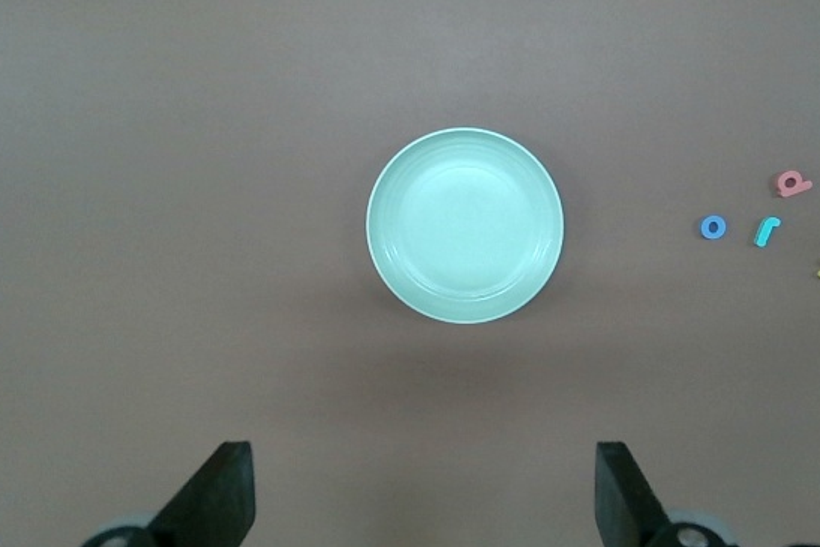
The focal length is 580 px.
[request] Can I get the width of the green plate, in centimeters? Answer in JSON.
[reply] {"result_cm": 19.6}
